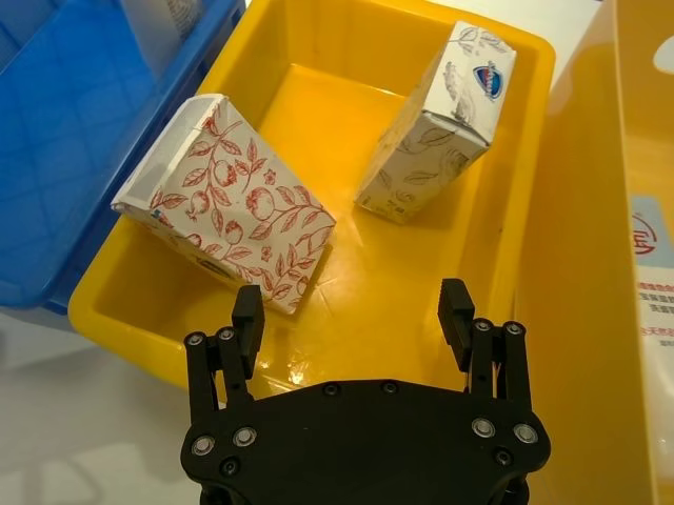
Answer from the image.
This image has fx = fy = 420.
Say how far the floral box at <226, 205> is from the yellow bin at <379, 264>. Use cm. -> About 11.2 cm.
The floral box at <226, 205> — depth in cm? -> About 18.6 cm.
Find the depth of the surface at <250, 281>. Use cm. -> About 19.8 cm.
